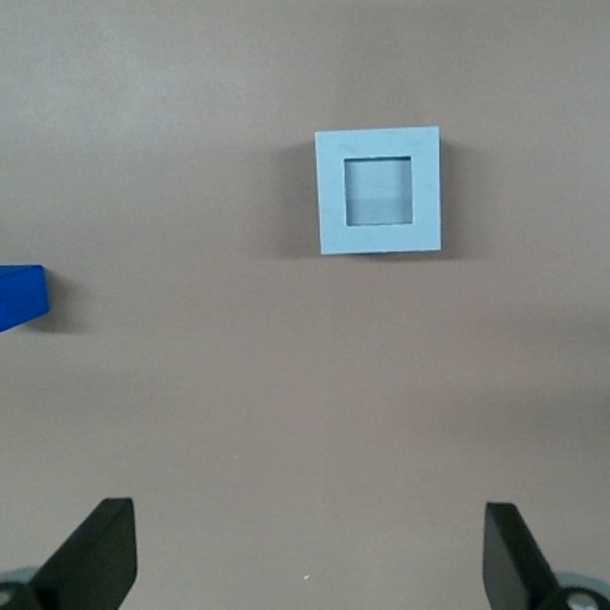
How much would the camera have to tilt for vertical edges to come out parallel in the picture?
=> 76 deg
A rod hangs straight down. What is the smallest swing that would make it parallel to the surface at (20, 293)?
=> 2 deg
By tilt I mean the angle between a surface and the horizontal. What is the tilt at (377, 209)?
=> 2 deg
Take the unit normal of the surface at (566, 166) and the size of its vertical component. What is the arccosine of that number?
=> 0 deg
